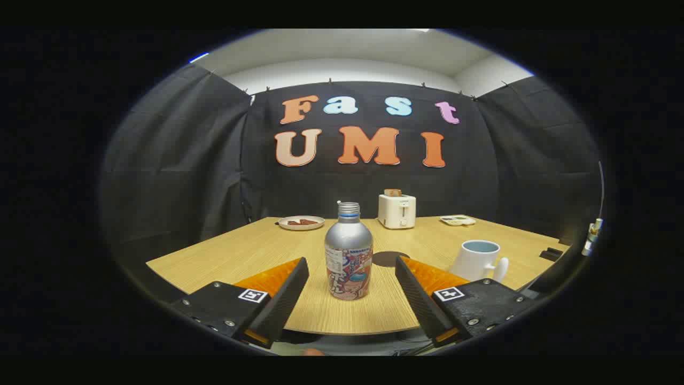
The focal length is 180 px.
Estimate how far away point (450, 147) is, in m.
0.884
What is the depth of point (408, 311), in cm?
18.0
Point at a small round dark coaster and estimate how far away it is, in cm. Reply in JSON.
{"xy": [386, 257], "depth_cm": 38.2}
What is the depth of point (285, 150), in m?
0.946
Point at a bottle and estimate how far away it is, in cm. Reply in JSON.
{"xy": [348, 237], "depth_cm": 20.6}
